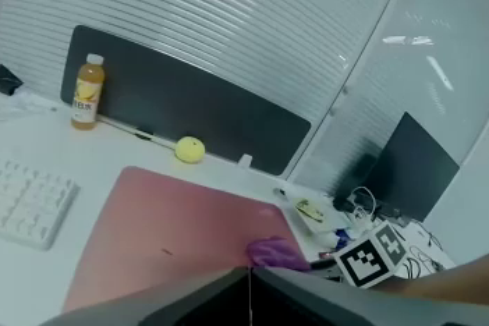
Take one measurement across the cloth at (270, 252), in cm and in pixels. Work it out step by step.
Physical size: about 11.2 cm
Opposite edges: (245, 250), (302, 256)
Size in pixels = sqrt((302 - 245)^2 + (256 - 250)^2) = 57 px
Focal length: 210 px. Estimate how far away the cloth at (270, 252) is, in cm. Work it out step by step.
Depth = focal length * physical size / size in pixels = 210 * 11.2 / 57 = 41.3 cm
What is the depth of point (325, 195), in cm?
88.4
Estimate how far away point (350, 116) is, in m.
0.761
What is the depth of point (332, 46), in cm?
62.0
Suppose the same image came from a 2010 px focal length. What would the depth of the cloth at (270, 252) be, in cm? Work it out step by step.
Depth = focal length * physical size / size in pixels = 2010 * 11.2 / 57 = 394.9 cm
